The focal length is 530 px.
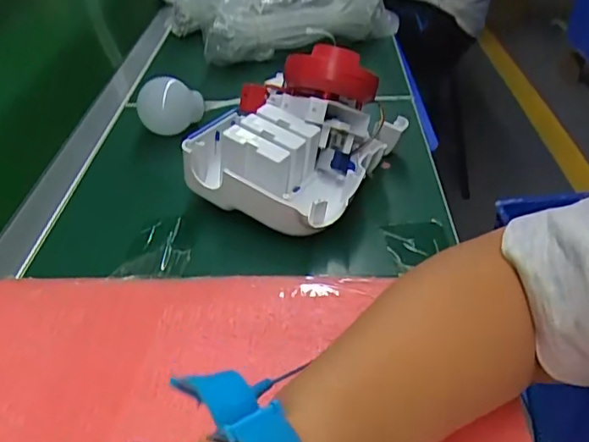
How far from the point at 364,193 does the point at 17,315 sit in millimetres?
304

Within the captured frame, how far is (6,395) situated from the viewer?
32.4 centimetres

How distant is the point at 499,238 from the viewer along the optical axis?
292mm

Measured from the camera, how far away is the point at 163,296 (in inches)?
14.96

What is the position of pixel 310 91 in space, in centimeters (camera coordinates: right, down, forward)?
(1.4, -11.7, 48.2)

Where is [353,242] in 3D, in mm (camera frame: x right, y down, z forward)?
(50, 18, 447)

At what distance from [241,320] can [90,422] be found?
0.361 ft

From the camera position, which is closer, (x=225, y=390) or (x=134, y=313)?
(x=225, y=390)

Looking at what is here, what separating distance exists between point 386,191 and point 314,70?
126 mm

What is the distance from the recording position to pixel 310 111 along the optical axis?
471mm

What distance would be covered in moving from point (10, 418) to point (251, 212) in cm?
22.1

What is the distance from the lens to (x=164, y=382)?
0.328m

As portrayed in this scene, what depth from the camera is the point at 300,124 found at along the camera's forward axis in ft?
1.524

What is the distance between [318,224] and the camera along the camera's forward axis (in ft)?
1.375

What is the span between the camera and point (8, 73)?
1.353 metres

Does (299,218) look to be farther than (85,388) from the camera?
Yes

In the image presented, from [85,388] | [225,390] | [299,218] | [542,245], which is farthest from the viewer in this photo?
[299,218]

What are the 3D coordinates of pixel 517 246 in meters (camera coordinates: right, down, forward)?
(0.114, 0.013, 0.272)

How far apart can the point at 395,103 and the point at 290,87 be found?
0.192 m

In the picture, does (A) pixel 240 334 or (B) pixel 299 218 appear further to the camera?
(B) pixel 299 218

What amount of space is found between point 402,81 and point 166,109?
1.528 ft

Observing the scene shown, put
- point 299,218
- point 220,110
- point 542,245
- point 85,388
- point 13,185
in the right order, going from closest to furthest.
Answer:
point 542,245 → point 85,388 → point 299,218 → point 220,110 → point 13,185

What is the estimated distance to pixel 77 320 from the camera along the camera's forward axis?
1.204 ft
